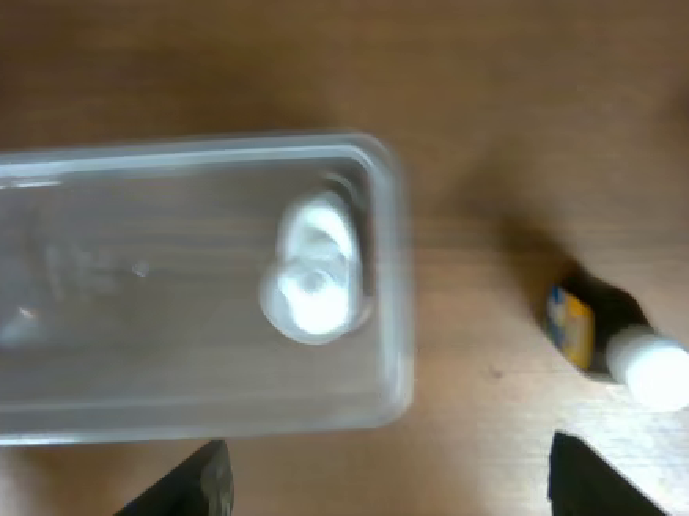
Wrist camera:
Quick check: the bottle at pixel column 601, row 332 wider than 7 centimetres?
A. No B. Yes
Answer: A.
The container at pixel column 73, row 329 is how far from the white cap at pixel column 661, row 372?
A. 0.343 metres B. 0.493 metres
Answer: A.
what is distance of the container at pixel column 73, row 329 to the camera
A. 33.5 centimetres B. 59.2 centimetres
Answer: A.
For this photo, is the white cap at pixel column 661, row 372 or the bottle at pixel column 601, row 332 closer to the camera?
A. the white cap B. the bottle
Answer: A.
